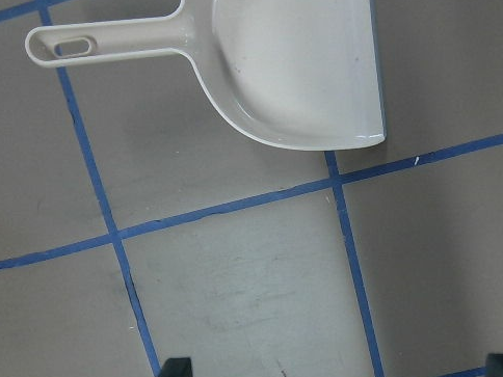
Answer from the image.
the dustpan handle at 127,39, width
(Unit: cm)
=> 3.1
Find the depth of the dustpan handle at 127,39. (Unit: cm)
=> 40.1
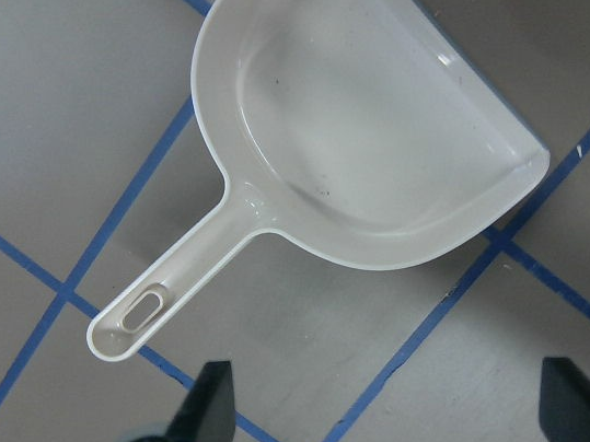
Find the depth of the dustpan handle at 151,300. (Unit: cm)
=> 31.6
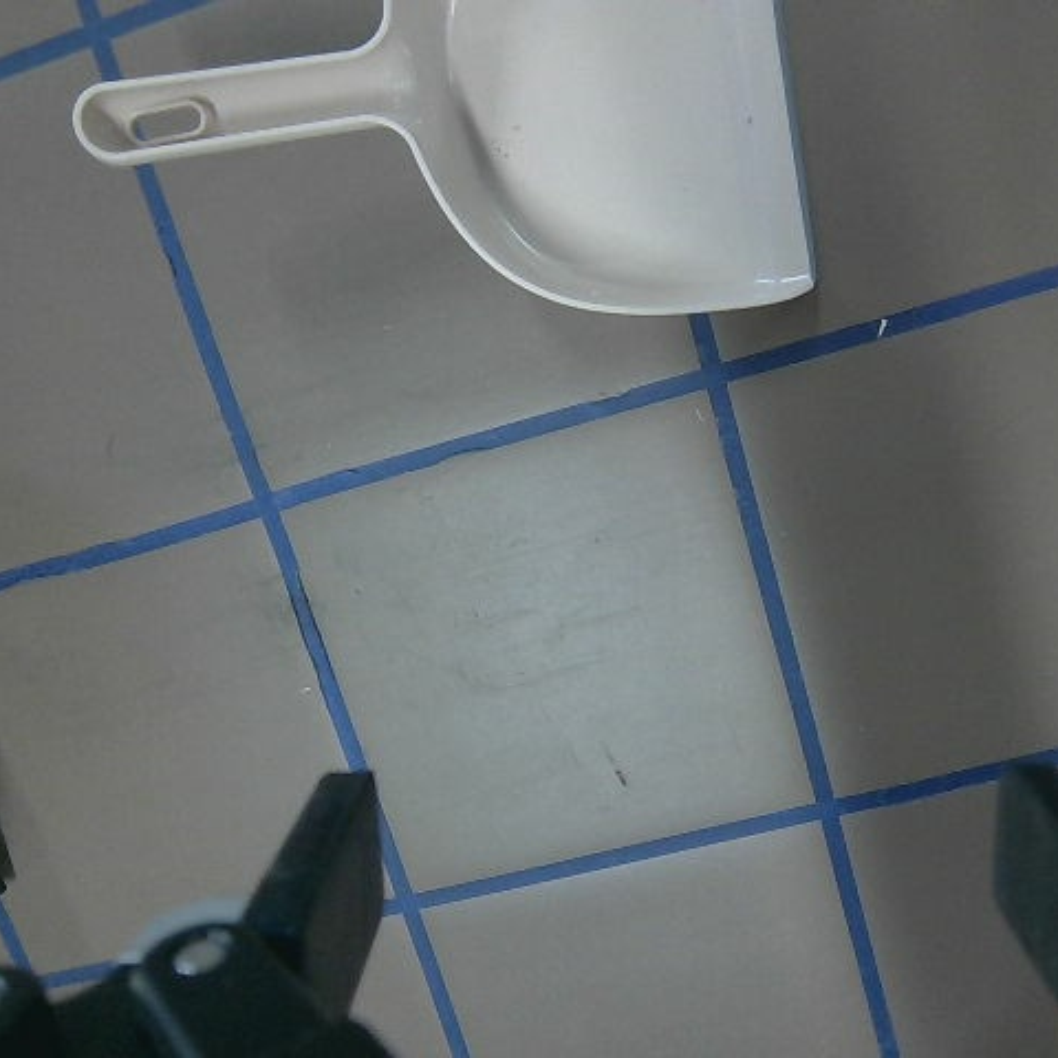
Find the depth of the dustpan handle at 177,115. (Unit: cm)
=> 41.4
